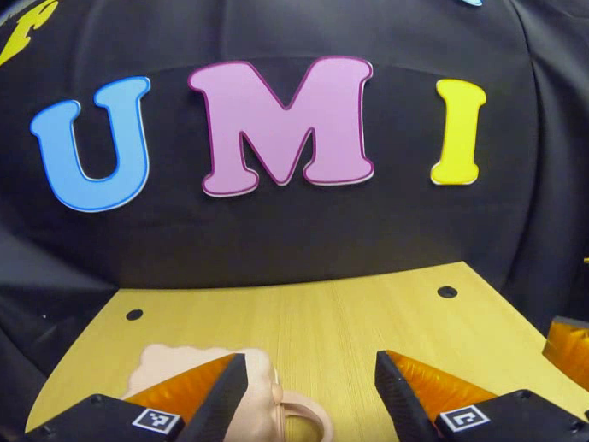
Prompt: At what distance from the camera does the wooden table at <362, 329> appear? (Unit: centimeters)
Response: 50.5 centimeters

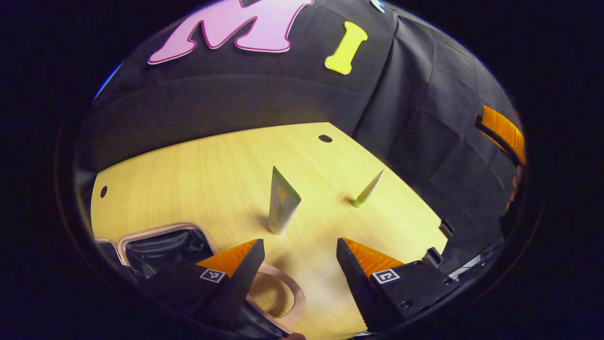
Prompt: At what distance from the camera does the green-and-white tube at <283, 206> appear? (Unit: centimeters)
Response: 18.4 centimeters

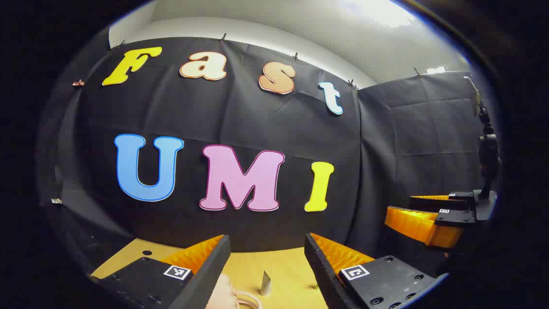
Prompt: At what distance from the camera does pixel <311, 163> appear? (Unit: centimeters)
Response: 79.1 centimeters

